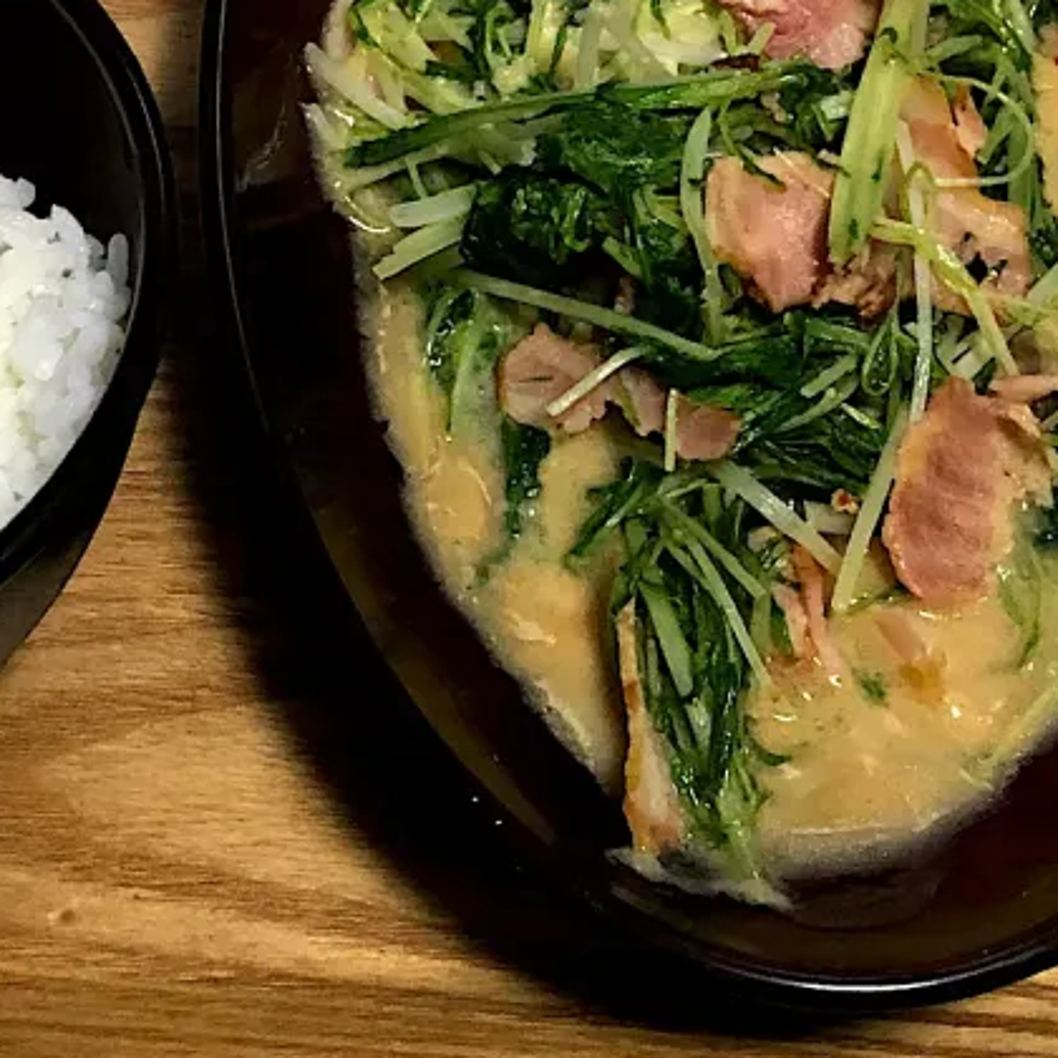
A straight line from the stir-fried dish @ [751, 255] to the sliced bacon @ [643, 751] would be 82 mm long.
The camera's distance to the stir-fried dish @ [751, 255] comes out to 494 mm.
In this image, the depth of the bowl rim @ [285, 474] is roughly 455 mm.
Along the camera's viewing axis, the surface at [134, 631] is 478 mm out.
Measured from the camera, the sliced bacon @ [643, 751] is 452 mm away.
The camera depth at the surface at [762, 396] is 491 mm.
